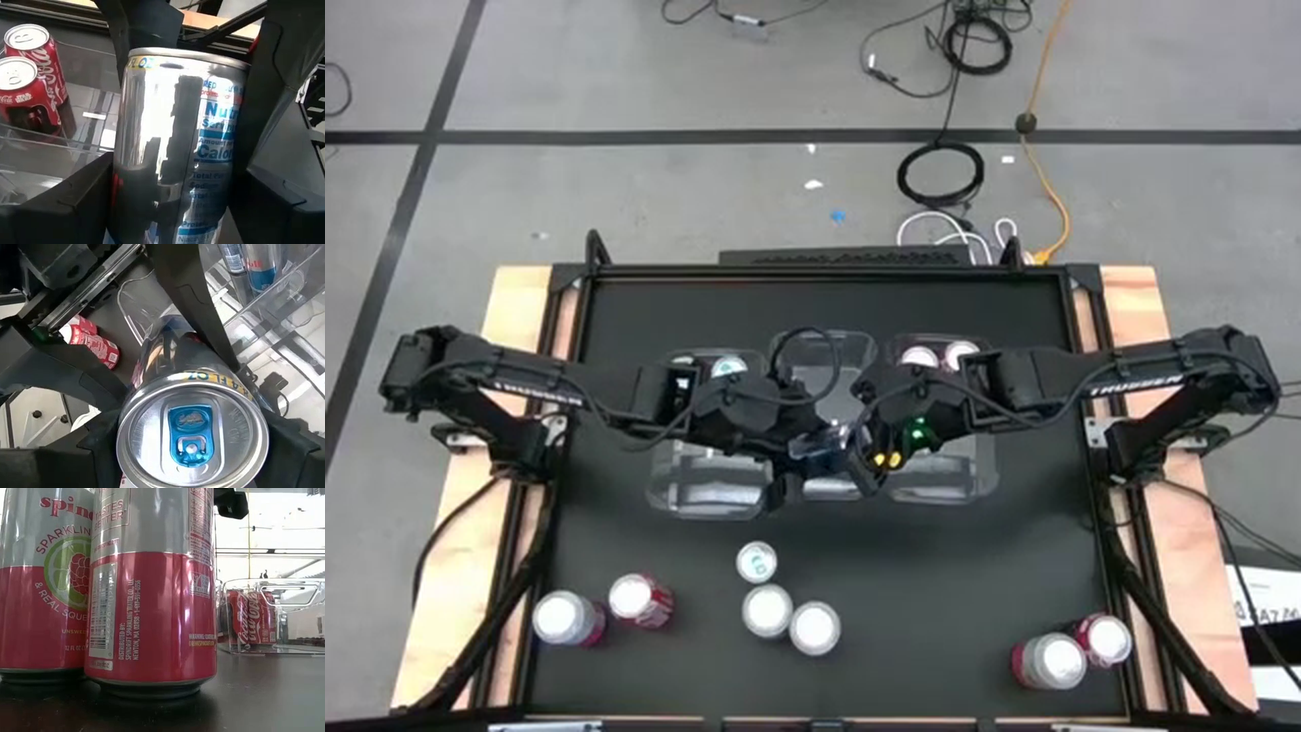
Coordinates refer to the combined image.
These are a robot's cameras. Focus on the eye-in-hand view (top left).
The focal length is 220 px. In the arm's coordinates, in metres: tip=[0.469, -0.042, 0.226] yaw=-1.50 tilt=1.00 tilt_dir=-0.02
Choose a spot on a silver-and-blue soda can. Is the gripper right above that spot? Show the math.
Silver-and-blue soda can: pixel (178, 136)
Spot straight below the gripper: (172, 162)
Gap right in the image ≈ -0.008 m (measured in the arm's xy plane; from this camera angle, the point appears right of the landing spot)
Gap up in the image ≈ -0.012 m (measured in the arm's xy plane; from this camera angle, the point appears above the landing spot)
Image right, in the arm's axes = (cos(yaw), sin(yaw)) = (cos(-1.50), sin(-1.50)) = (0.071, -0.997)
Image up, in the arm's axes = (-sin(yaw), cos(yaw)) = (0.997, 0.071)
Move = gap right × image right + gap up × image up = -0.008 × (0.071, -0.997) + (-0.012) × (0.997, 0.071) = (-0.013, 0.007) m
Goal = tip + move = (0.469, -0.042) + (-0.013, 0.007) = (0.456, -0.035) m
Distance to move = √((-0.013)² + 0.007²) = 0.015 m
Lined up (within 0.02 m)? 0.015 < 0.02, so yes
